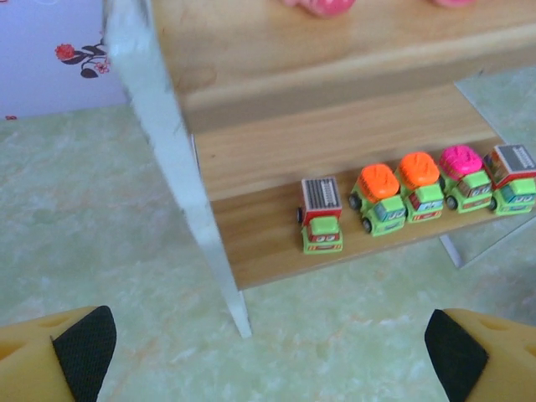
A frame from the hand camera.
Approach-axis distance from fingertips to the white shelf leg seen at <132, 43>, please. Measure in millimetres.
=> 14 mm
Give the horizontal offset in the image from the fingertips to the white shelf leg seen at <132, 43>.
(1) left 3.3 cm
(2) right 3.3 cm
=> 1
